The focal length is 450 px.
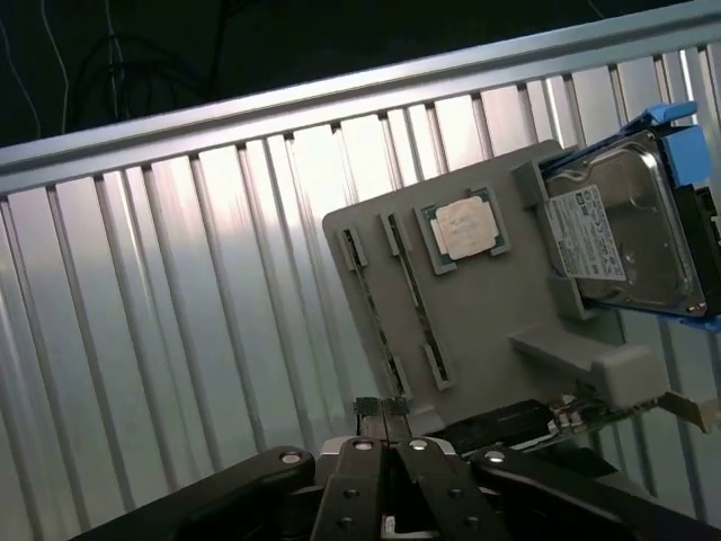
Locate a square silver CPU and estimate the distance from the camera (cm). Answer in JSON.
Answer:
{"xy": [464, 229], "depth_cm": 34.9}

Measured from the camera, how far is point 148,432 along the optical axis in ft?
1.209

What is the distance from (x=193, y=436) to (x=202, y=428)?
1.0cm

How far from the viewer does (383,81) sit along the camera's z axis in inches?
14.47

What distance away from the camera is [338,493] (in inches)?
3.32

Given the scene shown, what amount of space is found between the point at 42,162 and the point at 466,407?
40.6 cm

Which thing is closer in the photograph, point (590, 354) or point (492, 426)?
point (590, 354)

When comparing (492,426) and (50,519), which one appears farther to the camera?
(50,519)

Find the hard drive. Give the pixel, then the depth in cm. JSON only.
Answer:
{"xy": [625, 227], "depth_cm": 25.2}

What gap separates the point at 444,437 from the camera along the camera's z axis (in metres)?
0.315

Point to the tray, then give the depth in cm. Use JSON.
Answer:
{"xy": [496, 304], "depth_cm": 36.3}

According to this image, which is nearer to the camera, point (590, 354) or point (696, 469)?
point (590, 354)

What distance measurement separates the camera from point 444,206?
34.9 cm

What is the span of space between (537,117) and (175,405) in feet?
1.274

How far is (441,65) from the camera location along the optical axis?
0.368m

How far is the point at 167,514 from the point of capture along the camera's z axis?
8.0cm

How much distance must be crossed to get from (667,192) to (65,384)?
17.54 inches

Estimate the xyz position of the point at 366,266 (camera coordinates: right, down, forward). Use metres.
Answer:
(0.006, -0.008, 0.360)

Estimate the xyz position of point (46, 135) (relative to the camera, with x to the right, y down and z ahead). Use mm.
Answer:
(-875, -393, 1228)

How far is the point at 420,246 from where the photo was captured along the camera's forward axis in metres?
0.359
